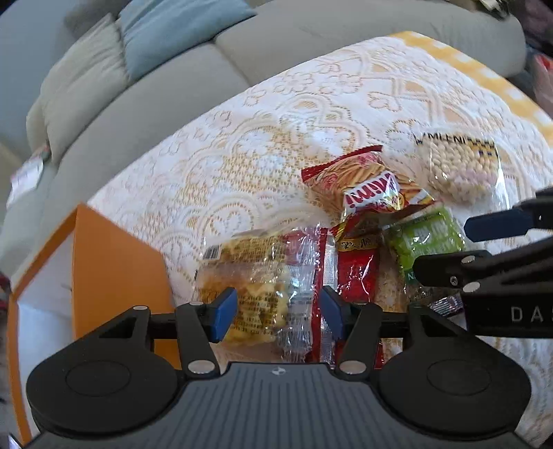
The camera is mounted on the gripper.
Can you tell how far the point at (146, 68) is from the camera? 596 millimeters
At what distance from the camera does the point at (449, 162) appear? 179 millimeters
If I'm looking through this camera, how far away is the point at (249, 169)? 276 millimeters
Let me know the depth of the point at (487, 277). 78 millimeters
How far into the scene is the point at (187, 411), counting from the camera? 44 millimeters
Can you tell how far the point at (72, 171) is from the camera? 528 millimeters
Range to the point at (364, 180)? 171 millimeters
